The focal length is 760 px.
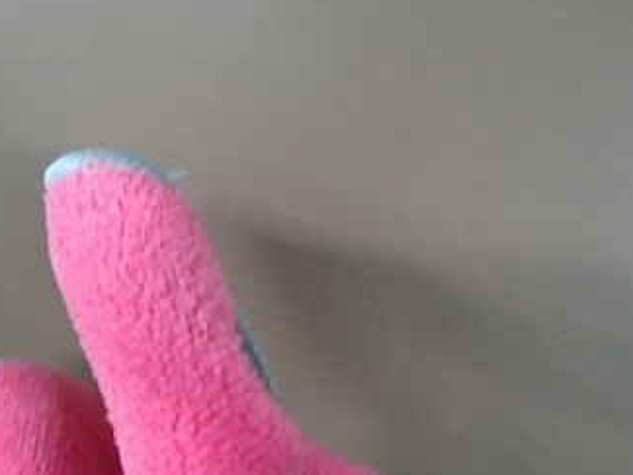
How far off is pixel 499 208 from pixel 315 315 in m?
0.08

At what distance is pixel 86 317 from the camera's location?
15.4 centimetres

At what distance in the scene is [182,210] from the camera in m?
0.16

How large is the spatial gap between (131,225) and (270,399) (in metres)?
0.05

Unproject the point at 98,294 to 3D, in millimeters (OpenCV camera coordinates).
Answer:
(-45, 12, 152)

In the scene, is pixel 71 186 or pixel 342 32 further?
pixel 342 32

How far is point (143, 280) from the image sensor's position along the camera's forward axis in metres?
0.15

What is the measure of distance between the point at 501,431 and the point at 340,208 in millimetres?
107

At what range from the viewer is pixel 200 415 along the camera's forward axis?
0.479 ft

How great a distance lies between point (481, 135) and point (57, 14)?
0.520 ft

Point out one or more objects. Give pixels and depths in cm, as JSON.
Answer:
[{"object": "towel", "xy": [196, 458], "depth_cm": 14.3}]

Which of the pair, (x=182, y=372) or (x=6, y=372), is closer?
(x=182, y=372)

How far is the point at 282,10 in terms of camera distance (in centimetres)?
27.3

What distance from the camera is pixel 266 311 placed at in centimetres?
28.8

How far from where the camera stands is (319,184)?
0.923ft

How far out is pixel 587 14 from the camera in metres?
0.27

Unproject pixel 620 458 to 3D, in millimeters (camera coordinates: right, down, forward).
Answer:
(117, 86, 294)
